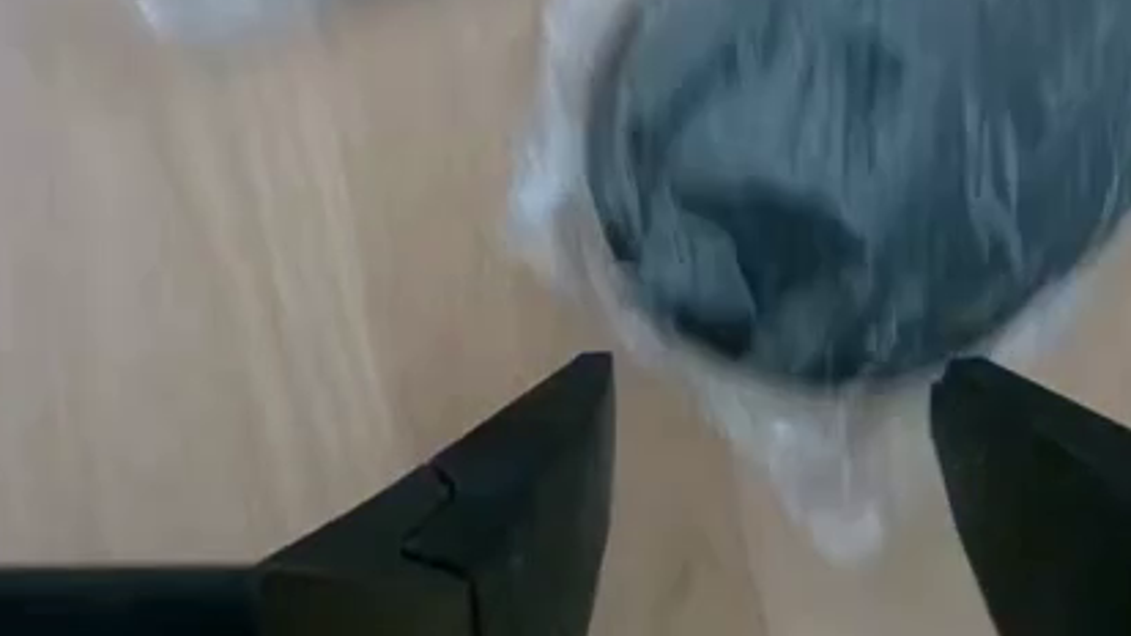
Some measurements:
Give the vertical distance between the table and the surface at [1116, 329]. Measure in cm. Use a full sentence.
The surface at [1116, 329] is 0.0 cm above the table.
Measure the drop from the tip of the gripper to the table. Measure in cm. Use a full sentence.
The tool tip's height over the table is 2.8 cm.
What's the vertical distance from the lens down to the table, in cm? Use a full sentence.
The lens's height over the table is 13.8 cm.
